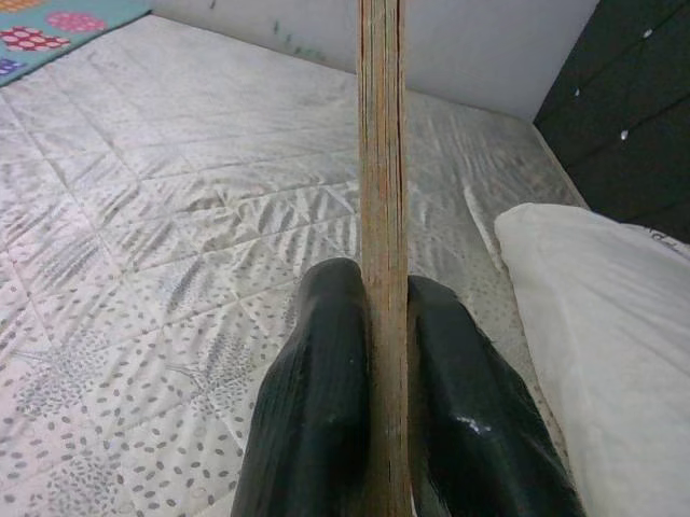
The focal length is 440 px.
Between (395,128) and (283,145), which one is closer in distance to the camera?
(395,128)

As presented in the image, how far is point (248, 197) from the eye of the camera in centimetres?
72.0

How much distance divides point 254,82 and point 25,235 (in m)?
0.683

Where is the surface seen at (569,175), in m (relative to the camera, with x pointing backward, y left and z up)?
(-1.118, -0.562, 0.212)

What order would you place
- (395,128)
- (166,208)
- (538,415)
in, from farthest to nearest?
1. (166,208)
2. (395,128)
3. (538,415)

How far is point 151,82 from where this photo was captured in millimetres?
935

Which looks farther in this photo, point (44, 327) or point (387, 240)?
point (44, 327)

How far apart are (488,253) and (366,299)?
757mm

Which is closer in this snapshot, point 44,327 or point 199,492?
point 199,492

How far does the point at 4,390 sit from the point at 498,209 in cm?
84.7

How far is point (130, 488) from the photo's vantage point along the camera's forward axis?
374 mm

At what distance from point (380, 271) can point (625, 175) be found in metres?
1.051

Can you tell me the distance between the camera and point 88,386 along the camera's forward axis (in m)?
0.428

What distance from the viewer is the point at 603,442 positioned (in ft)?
1.444

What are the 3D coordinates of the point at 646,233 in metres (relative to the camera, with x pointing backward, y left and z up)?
(-0.679, -0.460, 0.038)

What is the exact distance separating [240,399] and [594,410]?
1.225 ft

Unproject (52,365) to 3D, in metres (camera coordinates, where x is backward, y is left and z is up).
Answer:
(-0.434, 0.296, -0.107)

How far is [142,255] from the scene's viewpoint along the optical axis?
568 mm

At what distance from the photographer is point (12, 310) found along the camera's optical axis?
1.531 feet

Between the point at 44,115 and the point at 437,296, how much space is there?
0.897 metres

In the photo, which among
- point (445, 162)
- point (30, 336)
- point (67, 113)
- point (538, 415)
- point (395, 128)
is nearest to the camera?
point (538, 415)

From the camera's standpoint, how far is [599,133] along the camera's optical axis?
41.10 inches

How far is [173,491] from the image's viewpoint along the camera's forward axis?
1.246ft
